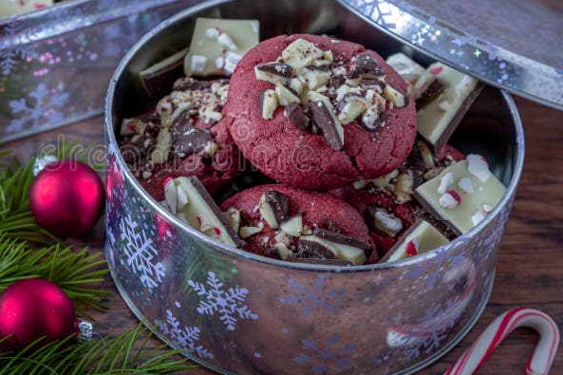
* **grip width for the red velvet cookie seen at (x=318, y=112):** 8.6 centimetres
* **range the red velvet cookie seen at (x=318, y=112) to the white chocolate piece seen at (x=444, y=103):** 9.1 centimetres
